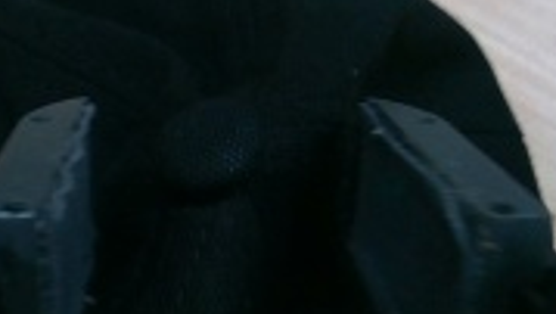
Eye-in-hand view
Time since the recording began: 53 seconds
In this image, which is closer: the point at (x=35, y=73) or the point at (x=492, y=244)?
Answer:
The point at (x=492, y=244).
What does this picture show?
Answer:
A close, dim view of black fabric with a rounded textured bump, between two dark gripper jaws, with a bit of pale surface at the upper right.
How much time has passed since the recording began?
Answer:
53 seconds have passed since the recording began.
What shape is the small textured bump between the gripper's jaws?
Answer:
It is rounded, like an oval.
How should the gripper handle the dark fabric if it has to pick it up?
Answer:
Pinch a fold and lift slowly.
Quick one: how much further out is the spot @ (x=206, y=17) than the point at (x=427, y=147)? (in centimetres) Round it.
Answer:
8 cm.
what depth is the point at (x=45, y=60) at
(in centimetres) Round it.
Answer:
17 cm.
